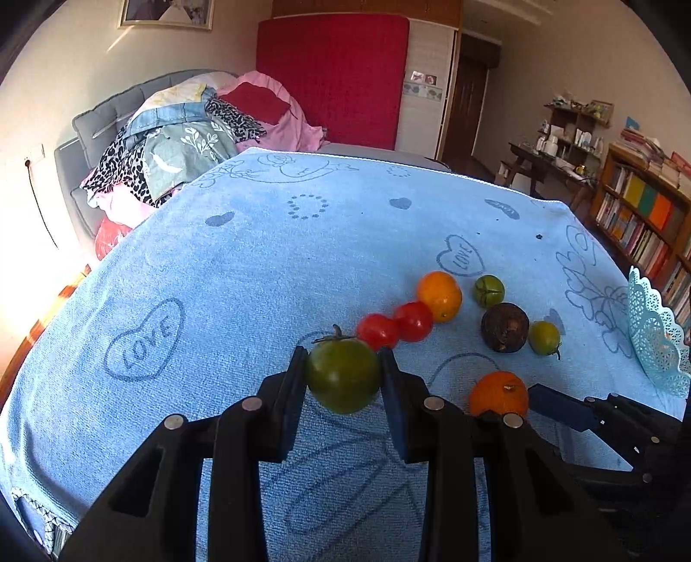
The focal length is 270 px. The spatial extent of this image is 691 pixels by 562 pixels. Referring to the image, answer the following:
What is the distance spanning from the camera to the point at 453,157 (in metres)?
4.02

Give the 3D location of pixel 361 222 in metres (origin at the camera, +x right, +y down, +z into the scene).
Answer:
(0.021, -0.070, 0.294)

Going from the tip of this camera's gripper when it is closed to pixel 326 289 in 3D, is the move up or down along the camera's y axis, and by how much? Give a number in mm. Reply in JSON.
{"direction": "up", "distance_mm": 31}

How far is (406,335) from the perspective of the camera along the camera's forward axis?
17.2cm

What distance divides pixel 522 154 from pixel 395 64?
1.63m

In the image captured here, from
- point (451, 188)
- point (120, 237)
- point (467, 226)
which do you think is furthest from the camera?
point (120, 237)

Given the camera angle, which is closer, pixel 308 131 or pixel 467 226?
pixel 467 226

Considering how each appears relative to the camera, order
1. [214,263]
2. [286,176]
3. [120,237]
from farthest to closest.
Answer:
[120,237]
[286,176]
[214,263]

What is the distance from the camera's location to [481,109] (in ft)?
12.95

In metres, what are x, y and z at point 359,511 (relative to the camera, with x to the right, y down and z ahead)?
(0.008, 0.111, 0.096)

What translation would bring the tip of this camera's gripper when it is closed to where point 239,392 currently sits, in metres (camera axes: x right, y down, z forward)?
(-0.059, 0.027, 0.006)

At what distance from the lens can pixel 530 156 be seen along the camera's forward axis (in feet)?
5.47

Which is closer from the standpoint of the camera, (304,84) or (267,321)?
(267,321)

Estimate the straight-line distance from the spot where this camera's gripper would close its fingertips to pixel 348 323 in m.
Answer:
0.06

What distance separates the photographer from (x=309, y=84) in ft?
7.81

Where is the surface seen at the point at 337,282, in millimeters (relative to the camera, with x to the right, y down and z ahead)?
(-4, -2, 217)

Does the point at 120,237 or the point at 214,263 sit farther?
the point at 120,237

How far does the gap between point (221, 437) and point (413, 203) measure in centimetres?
35.9

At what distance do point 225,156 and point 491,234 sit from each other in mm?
922

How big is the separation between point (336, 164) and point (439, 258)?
0.965ft

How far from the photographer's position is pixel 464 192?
0.43 meters

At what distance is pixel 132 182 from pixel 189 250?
871 mm

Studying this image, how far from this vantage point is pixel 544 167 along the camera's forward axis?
1.46 meters

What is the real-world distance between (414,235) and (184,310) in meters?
0.24

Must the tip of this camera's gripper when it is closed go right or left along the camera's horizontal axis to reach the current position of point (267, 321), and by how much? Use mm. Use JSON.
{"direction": "left", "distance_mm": 52}

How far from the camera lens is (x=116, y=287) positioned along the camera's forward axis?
0.586 feet

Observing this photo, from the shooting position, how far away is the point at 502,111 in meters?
3.05
